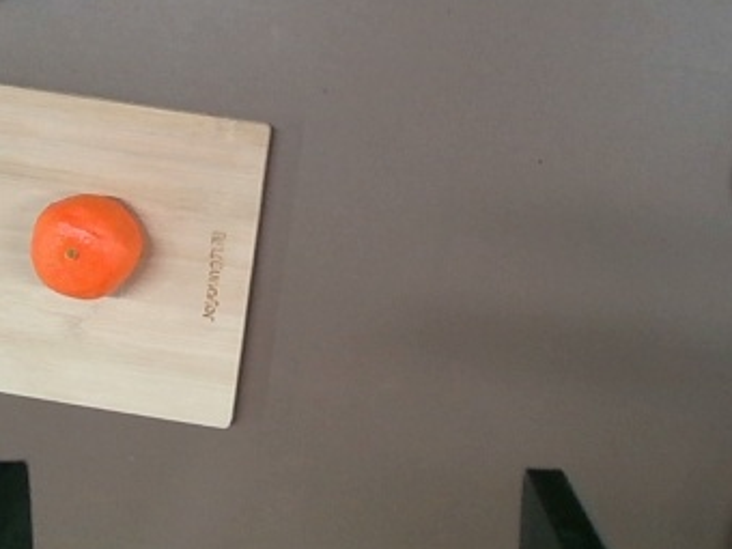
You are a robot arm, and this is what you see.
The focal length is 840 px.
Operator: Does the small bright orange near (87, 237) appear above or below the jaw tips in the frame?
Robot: In the frame, the small bright orange near (87, 237) is above the jaw tips.
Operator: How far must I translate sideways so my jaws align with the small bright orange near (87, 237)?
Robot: 15.7 cm left, roughly.
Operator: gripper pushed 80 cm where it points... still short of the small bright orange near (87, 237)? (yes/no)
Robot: no
